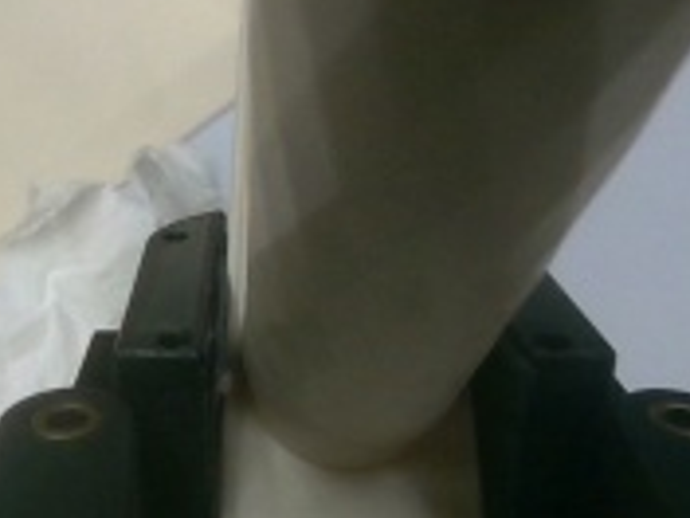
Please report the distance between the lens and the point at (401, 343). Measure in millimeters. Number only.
65
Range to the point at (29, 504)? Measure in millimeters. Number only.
61
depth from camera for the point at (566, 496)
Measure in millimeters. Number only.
82
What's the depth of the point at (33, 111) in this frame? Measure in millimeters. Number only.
195
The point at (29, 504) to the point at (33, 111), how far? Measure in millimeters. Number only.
154
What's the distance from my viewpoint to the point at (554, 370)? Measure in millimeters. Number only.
79
